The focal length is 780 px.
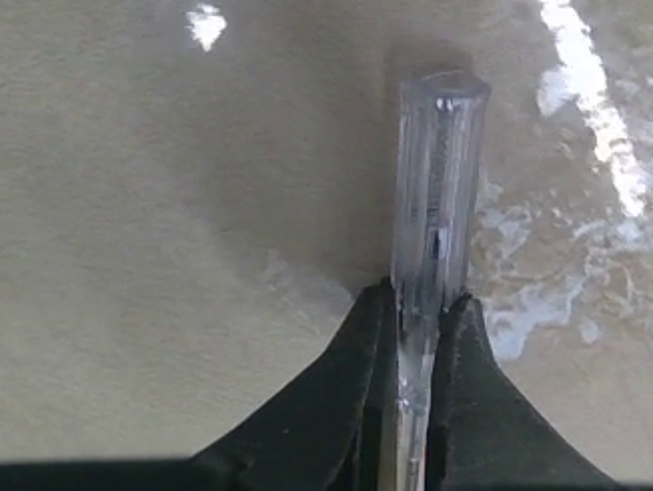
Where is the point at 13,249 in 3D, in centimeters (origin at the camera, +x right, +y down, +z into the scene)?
(-5.4, 0.0, 14.9)

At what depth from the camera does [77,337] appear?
6.25 inches

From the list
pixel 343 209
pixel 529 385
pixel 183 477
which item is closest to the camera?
pixel 183 477

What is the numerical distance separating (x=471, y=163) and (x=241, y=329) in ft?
0.184

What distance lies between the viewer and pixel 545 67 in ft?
0.412

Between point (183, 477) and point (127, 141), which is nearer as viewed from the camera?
point (183, 477)

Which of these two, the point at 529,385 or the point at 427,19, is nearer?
the point at 427,19

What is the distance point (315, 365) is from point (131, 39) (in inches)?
2.33

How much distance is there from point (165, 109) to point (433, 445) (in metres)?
0.076

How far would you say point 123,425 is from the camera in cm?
17.1

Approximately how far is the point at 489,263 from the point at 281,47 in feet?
0.184

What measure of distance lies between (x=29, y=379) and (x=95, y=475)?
0.138 meters

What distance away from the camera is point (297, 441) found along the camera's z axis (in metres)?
0.084

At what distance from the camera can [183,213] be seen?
5.64 inches

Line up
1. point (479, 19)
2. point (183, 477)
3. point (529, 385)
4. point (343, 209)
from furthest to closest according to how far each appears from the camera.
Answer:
point (529, 385) → point (343, 209) → point (479, 19) → point (183, 477)

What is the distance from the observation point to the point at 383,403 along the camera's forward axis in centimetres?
9.7

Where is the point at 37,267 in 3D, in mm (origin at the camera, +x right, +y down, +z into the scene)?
(-51, 4, 151)

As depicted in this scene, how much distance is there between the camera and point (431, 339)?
11.7 centimetres

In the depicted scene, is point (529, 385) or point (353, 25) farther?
point (529, 385)

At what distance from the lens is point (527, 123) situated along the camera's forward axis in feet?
0.430

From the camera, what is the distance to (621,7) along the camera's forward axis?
0.119m

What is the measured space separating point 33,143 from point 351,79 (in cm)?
5.3

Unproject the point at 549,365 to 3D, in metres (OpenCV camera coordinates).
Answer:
(0.047, 0.025, 0.161)
